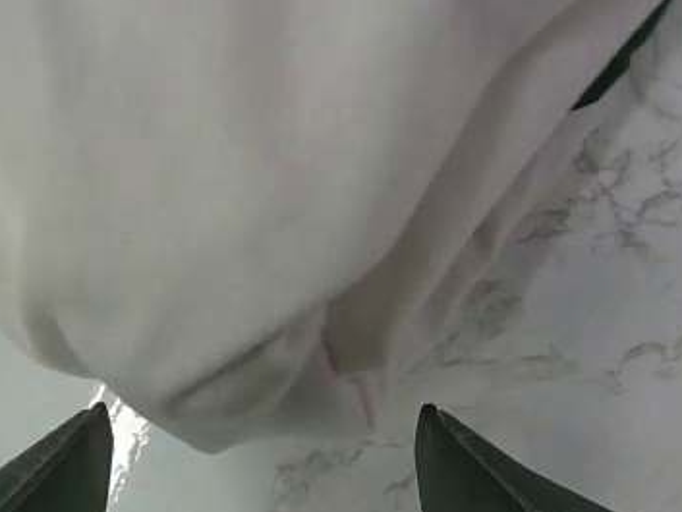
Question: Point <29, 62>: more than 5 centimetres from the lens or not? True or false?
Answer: true

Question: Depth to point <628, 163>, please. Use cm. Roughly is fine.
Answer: roughly 18 centimetres

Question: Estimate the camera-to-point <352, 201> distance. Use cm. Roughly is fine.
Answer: roughly 11 centimetres

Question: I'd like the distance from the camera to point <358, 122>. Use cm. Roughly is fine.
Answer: roughly 11 centimetres

